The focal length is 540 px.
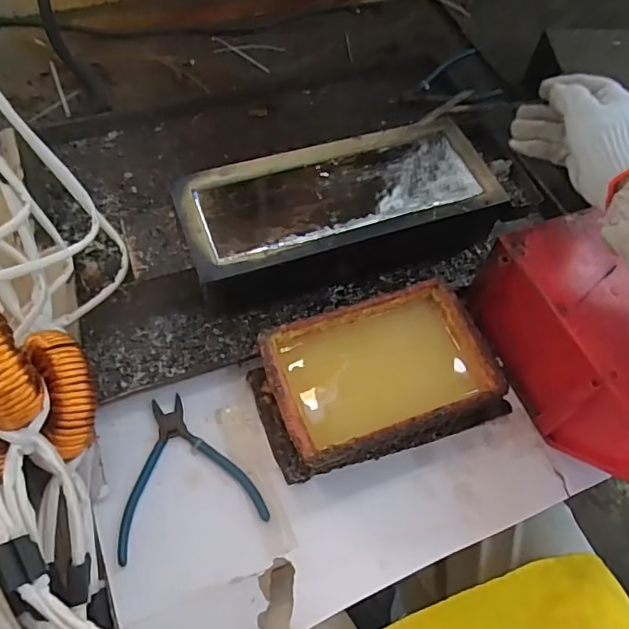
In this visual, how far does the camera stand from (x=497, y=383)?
49.1 centimetres

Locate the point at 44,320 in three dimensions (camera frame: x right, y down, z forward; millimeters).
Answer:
(-244, 5, 489)

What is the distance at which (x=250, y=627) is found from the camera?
17.73 inches

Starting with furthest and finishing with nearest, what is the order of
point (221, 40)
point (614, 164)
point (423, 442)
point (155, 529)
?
1. point (221, 40)
2. point (423, 442)
3. point (155, 529)
4. point (614, 164)

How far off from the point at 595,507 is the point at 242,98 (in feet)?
4.024

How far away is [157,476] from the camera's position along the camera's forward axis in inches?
19.33

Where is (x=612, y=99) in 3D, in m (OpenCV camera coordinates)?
(0.252, -0.181, 0.457)

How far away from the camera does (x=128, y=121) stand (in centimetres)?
72.8

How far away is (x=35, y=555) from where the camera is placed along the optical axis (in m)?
0.381

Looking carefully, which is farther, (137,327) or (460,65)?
(460,65)

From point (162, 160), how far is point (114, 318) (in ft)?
0.790

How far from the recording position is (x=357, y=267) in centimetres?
59.1

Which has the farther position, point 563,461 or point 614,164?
point 563,461

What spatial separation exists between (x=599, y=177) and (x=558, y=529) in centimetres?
39.2

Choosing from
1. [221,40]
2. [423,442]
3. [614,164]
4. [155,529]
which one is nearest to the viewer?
[614,164]

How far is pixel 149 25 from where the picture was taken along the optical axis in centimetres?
85.5

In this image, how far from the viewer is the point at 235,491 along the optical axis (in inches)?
19.13

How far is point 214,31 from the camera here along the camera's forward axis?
869 mm

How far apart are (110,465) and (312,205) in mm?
320

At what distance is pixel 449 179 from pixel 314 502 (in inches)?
14.46

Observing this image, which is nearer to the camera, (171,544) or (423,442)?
(171,544)

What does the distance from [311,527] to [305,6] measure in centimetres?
84.3

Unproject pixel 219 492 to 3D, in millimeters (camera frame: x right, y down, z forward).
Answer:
(-85, 160, 486)
